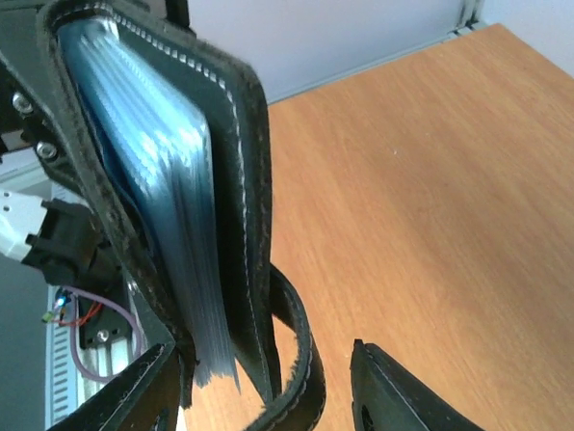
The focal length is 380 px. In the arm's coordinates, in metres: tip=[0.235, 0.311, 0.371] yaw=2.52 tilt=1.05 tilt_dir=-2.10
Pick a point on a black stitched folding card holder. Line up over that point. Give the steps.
Black stitched folding card holder: pixel (221, 86)
Where the gripper would land: (265, 363)
Error right in the picture ≈ 0.004 m
Error up in the picture ≈ 0.022 m
Picture right, in the arm's axes = (cos(yaw), sin(yaw)) = (cos(2.52), sin(2.52)) = (-0.813, 0.582)
Picture up, in the arm's axes = (-sin(yaw), cos(yaw)) = (-0.582, -0.813)
Move = error right * picture right + error up * picture up = 0.004 * (-0.813, 0.582) + 0.022 * (-0.582, -0.813) = (-0.016, -0.016) m
Goal = tip + move = (0.235, 0.311) + (-0.016, -0.016) = (0.219, 0.295) m
Distance to move = sqrt((-0.016)^2 + (-0.016)^2) = 0.023 m
Lined up before moving (within 0.02 m)? 0.023 >= 0.02, so no
